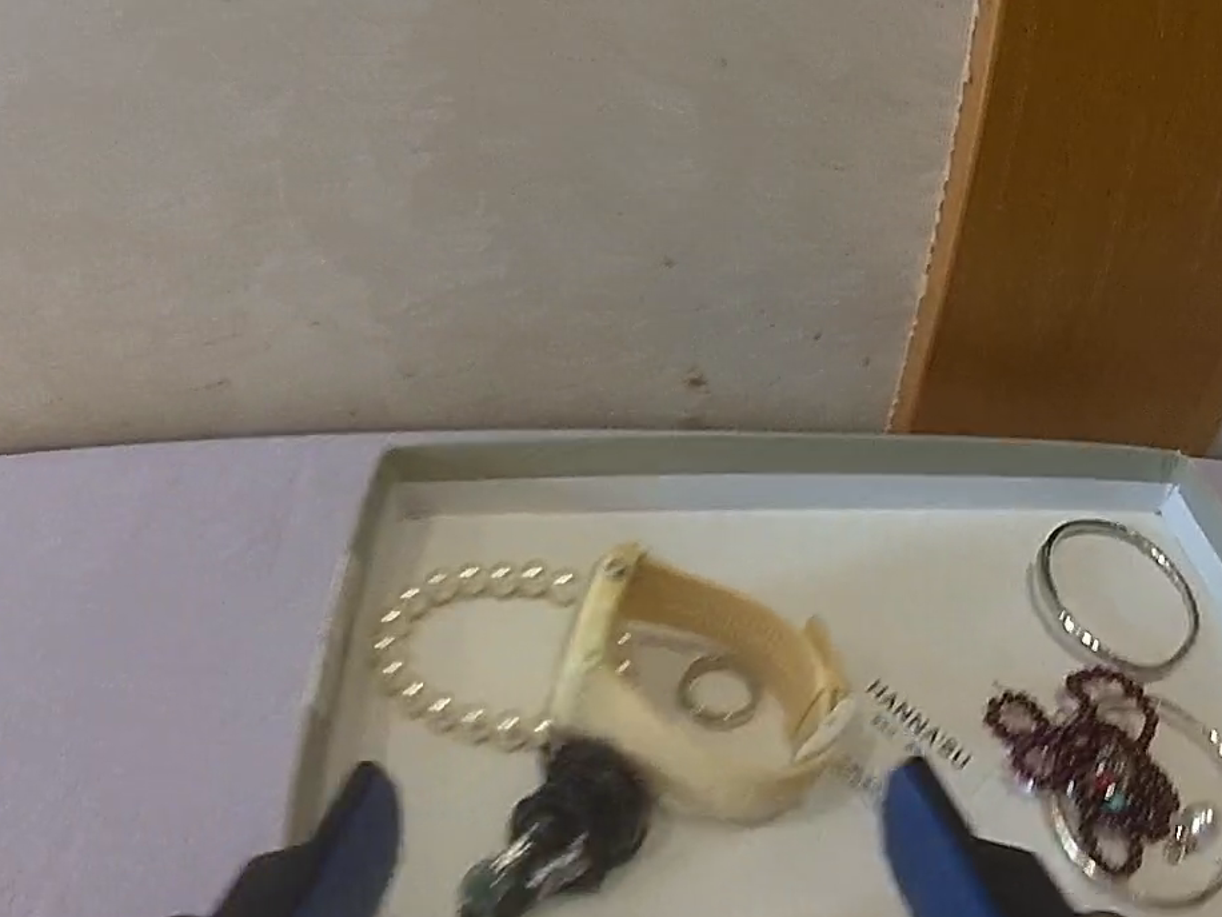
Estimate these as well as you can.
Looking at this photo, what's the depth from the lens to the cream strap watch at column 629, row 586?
20.0 cm.
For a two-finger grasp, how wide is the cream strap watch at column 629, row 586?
6.5 cm.
